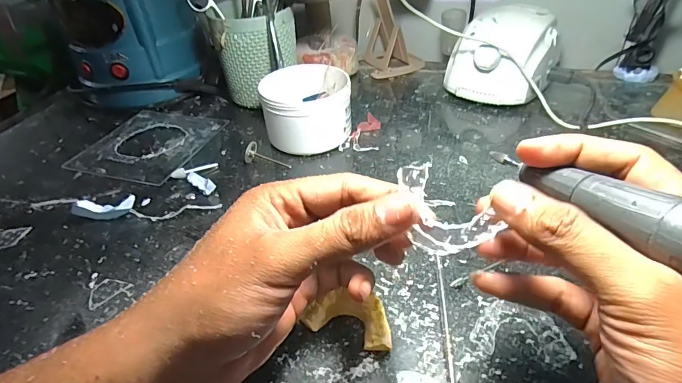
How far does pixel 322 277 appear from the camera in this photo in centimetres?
24.1

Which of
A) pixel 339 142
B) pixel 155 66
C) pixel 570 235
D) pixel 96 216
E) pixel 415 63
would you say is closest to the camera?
pixel 570 235

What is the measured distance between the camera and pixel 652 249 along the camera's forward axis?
0.146m

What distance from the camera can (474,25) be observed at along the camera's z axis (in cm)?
48.1

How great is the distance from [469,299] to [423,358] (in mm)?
56

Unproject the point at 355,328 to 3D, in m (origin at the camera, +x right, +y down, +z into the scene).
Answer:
(0.010, 0.088, 0.264)

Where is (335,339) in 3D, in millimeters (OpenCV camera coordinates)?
(-4, 94, 261)

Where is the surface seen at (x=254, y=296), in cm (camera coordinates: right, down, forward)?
(-3.6, 4.3, 17.0)

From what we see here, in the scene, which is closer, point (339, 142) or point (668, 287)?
point (668, 287)

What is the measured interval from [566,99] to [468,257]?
290 mm

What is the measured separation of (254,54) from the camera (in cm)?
46.4

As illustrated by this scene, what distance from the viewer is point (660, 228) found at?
0.144 meters

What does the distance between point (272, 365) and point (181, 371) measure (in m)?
0.084

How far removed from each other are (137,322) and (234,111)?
1.245 ft

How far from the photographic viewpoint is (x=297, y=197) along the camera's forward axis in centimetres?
20.9

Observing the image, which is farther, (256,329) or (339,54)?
(339,54)

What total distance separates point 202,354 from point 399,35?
49.4 centimetres

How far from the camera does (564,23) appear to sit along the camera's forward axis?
1.803 ft

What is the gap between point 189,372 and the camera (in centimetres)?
17.6

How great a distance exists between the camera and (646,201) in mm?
152

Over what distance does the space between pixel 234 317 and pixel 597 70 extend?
22.31 inches

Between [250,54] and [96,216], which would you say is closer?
[96,216]

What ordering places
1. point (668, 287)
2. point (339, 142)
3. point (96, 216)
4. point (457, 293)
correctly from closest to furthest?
point (668, 287) → point (457, 293) → point (96, 216) → point (339, 142)
